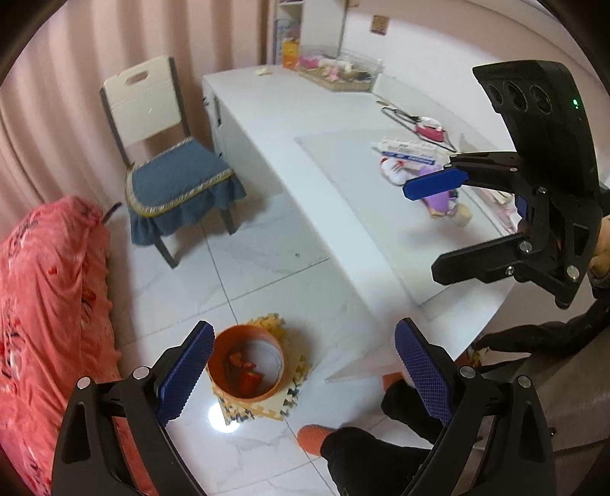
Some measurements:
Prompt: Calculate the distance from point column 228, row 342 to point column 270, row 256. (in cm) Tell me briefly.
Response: It comes to 51.7 cm.

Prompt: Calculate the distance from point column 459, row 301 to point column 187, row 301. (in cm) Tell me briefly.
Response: It comes to 102.9 cm.

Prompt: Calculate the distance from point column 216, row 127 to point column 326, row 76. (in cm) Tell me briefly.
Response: It comes to 52.4 cm.

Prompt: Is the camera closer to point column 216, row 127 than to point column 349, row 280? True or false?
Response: false

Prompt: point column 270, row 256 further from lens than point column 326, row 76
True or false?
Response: true

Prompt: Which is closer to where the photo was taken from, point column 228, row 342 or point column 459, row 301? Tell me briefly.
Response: Point column 459, row 301 is nearer the lens.

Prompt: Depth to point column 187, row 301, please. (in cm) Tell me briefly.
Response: About 97.1 cm from the camera.

